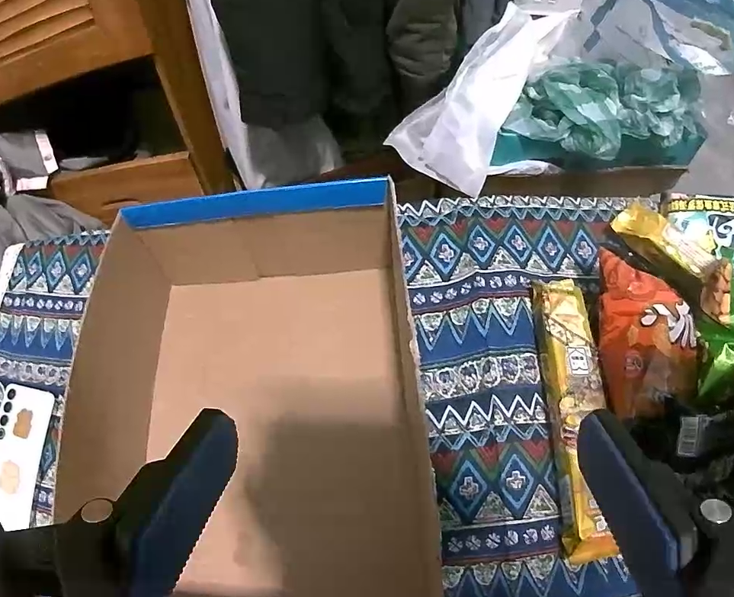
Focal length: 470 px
Operator: From the camera, how far is pixel (244, 403), in meters? No need to be exact.
Robot: 0.36
Operator: Tell me how far into the scene pixel (339, 524) sits, measured from the camera. (in meters) No need to be exact.
Robot: 0.31
Operator: What's the distance to pixel (322, 24) from the camera position, in meters? No need to be exact.
Robot: 0.51
Operator: Give the range difference of pixel (74, 170) relative to pixel (649, 203). (in meters) No need to be exact.
Robot: 0.37
Operator: What's farther from the viewpoint: pixel (33, 251) or pixel (331, 46)?
Robot: pixel (331, 46)
Operator: Distance from pixel (649, 203) to pixel (339, 524), in meters? No need to be exact.
Robot: 0.42
